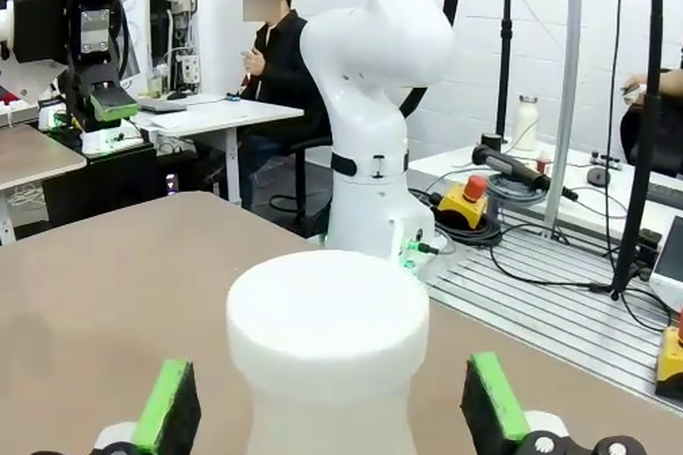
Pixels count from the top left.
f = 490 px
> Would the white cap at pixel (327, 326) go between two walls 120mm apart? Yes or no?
Yes
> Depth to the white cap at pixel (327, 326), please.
~112mm
